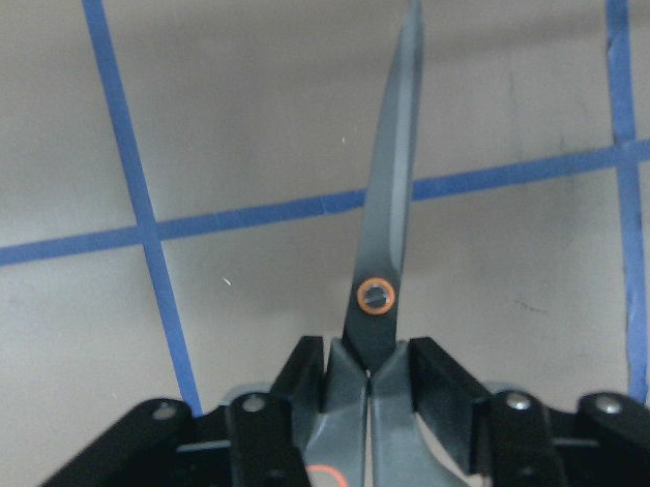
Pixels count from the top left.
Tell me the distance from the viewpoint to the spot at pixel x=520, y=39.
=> 22.0cm.
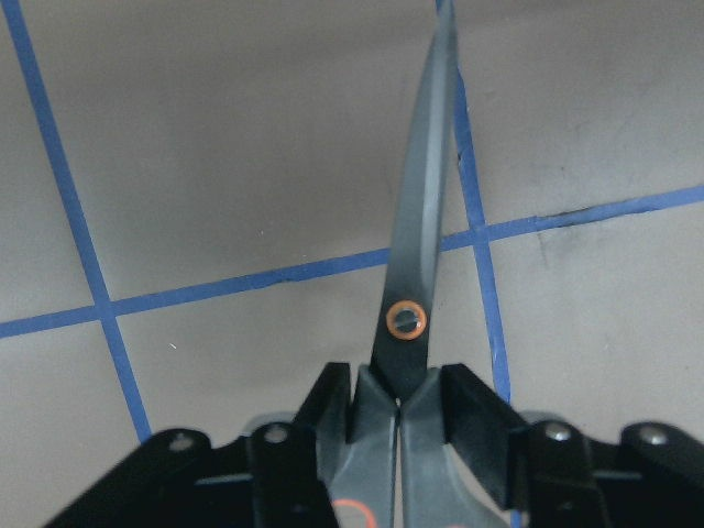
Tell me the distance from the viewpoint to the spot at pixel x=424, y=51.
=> 29.8cm.
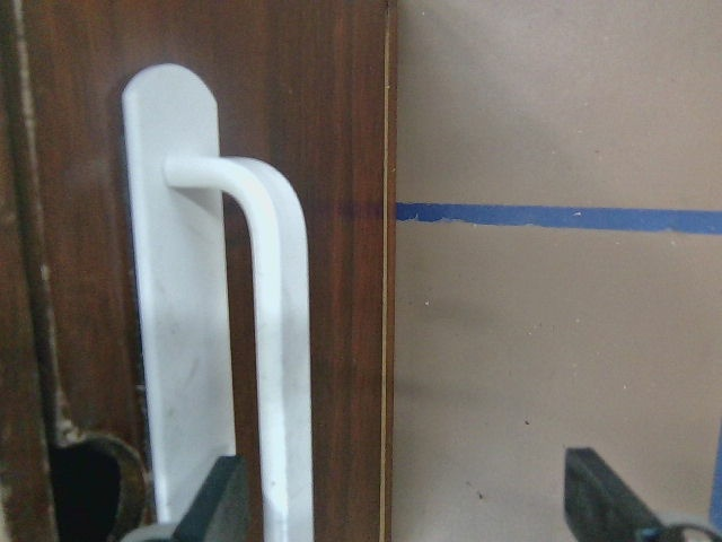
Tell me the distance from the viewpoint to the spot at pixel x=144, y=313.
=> 12.4cm.
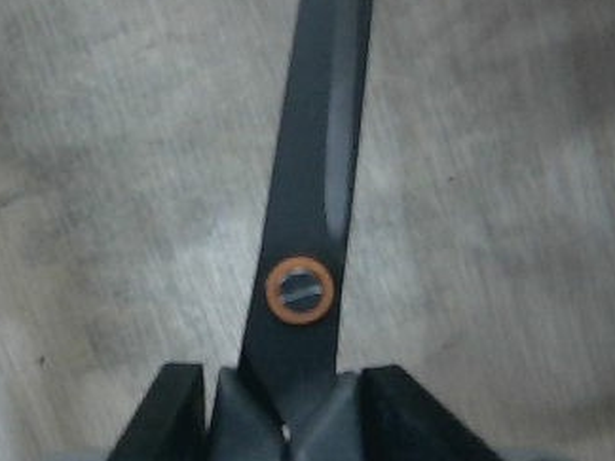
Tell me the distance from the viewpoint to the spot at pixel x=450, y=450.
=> 11.9cm.
